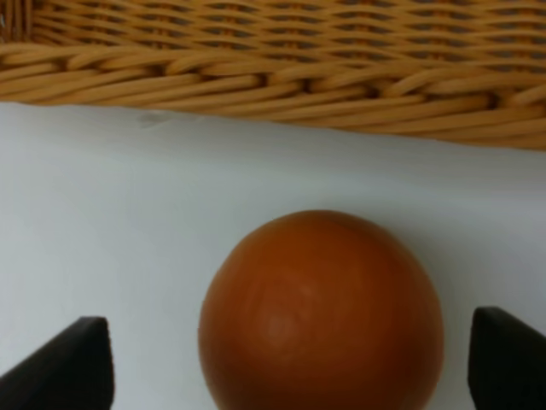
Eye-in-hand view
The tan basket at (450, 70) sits 7.5 cm from the gripper's fingertips.
